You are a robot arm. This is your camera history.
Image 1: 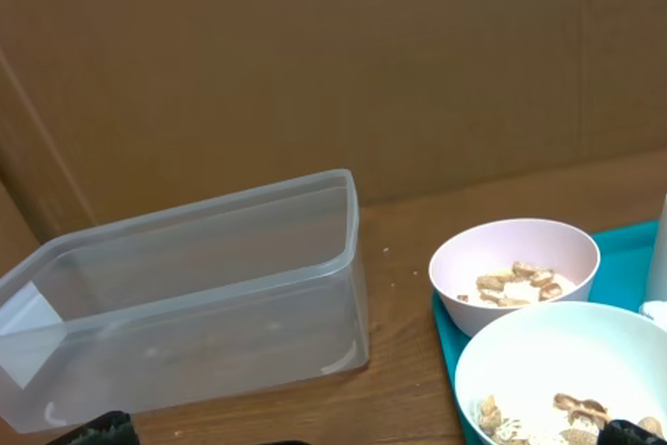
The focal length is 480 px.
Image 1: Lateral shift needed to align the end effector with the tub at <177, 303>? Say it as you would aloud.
Left: one hundred twenty-four millimetres
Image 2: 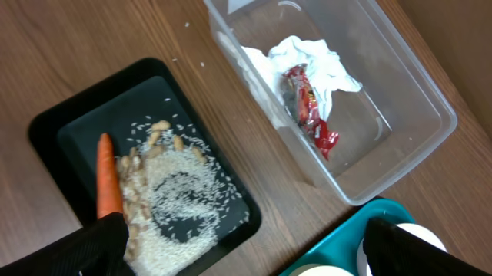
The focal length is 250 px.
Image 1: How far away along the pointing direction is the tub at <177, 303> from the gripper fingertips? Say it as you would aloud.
One hundred ninety-nine millimetres
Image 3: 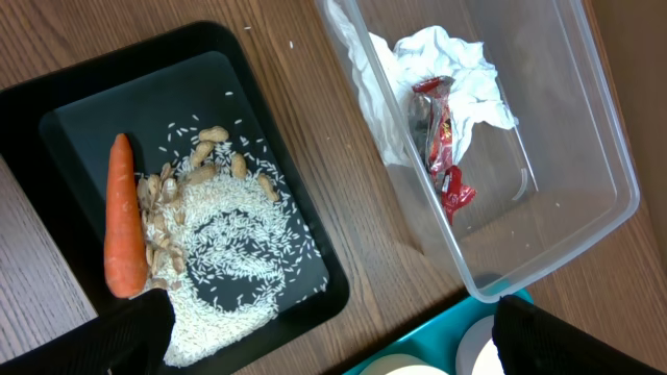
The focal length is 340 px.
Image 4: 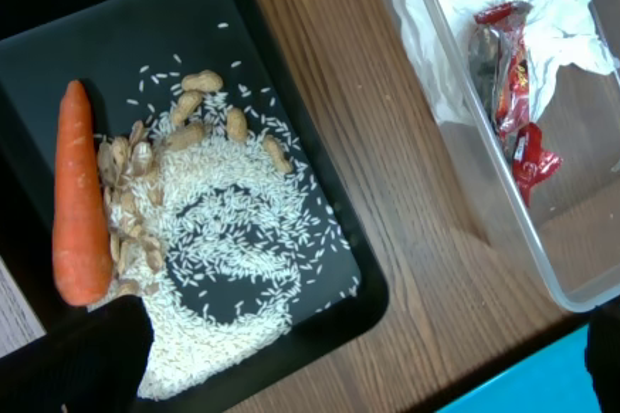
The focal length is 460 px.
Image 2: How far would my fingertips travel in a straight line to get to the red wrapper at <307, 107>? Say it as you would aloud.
Two hundred seventy-two millimetres
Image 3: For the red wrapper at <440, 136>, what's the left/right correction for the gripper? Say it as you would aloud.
Right: ninety-five millimetres
